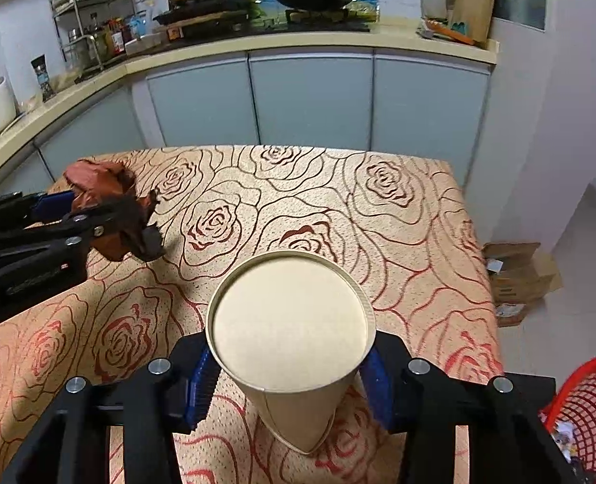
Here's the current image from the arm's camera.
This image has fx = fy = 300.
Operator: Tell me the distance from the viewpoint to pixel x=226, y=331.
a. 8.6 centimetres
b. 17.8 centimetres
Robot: a
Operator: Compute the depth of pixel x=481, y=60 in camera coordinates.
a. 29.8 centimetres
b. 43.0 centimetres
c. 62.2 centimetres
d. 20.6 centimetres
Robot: c
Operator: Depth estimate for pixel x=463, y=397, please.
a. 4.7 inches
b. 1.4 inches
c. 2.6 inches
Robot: c
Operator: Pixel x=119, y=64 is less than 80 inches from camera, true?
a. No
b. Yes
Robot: b
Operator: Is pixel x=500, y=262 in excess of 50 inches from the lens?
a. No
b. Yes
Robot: a
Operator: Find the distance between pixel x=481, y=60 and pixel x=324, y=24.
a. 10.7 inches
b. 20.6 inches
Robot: b
